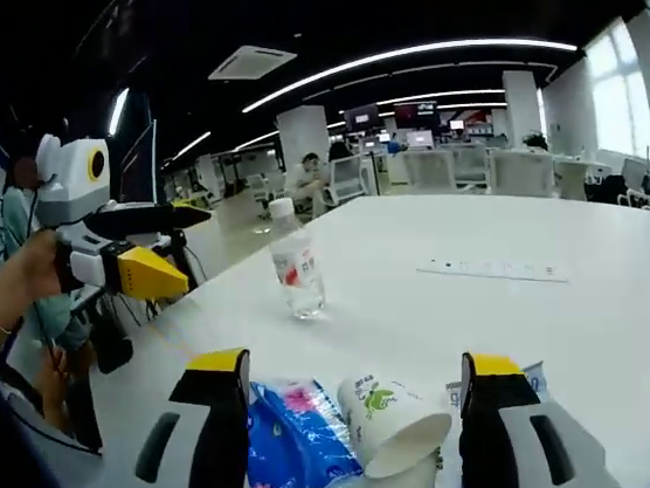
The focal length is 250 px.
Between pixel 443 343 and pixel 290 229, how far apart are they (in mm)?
239

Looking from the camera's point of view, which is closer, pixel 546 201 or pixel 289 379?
pixel 289 379

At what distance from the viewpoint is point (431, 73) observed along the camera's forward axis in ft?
13.856

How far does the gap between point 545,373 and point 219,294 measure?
572 millimetres

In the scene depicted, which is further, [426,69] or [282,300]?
[426,69]

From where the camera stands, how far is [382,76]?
437.3cm

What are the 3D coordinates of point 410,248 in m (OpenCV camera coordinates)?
(0.185, 0.010, 0.511)

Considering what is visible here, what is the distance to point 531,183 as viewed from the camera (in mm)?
1278

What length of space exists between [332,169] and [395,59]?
3108 mm

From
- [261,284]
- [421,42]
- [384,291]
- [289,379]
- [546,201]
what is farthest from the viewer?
[421,42]

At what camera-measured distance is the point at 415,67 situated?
3.904 metres

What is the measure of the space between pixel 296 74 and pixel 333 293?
4.738 meters

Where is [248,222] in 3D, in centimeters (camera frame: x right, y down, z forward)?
(-150.9, -41.1, 468.4)

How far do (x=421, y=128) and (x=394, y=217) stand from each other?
109.99 inches

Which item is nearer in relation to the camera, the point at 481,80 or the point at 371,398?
the point at 371,398

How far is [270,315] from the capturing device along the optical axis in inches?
15.38

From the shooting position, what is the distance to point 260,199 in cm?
464.4

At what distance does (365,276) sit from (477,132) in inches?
248.17

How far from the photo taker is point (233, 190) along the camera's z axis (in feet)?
17.661

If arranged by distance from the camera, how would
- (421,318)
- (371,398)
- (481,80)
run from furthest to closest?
(481,80), (421,318), (371,398)

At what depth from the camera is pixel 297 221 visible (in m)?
0.331

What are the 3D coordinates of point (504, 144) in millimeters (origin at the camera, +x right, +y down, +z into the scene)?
(4023, -2322, 4201)

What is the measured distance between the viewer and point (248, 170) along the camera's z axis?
553.5cm
